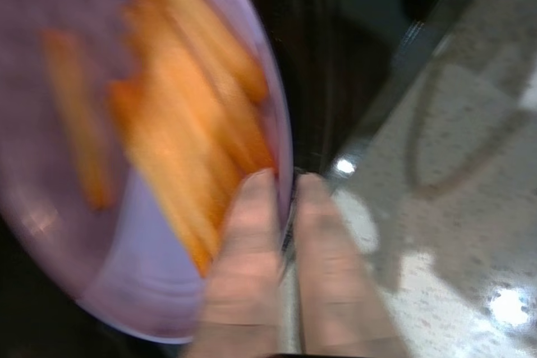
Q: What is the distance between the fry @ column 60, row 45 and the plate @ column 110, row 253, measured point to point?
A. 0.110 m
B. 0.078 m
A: A.
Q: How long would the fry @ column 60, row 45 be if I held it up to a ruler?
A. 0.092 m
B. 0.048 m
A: A.
